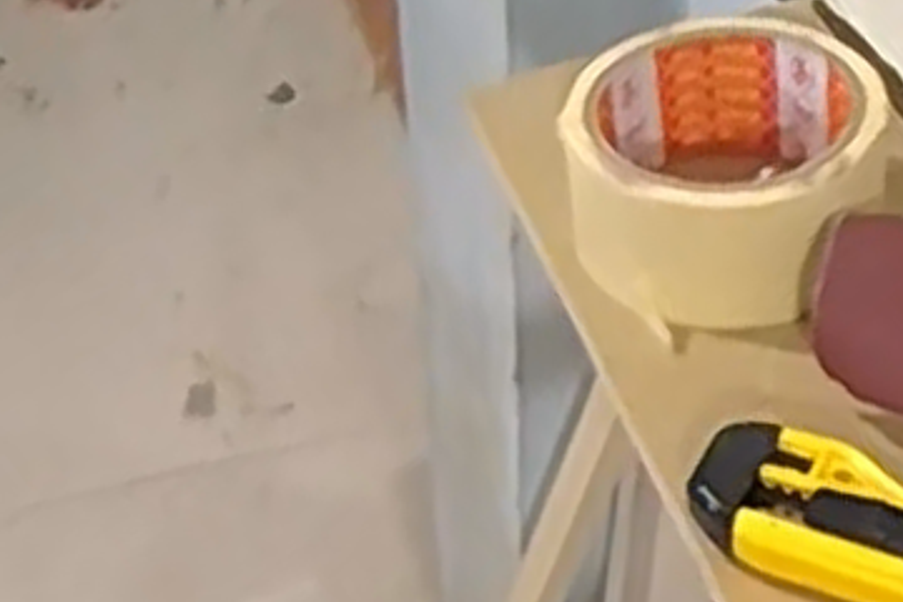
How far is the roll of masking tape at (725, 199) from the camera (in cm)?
50.6
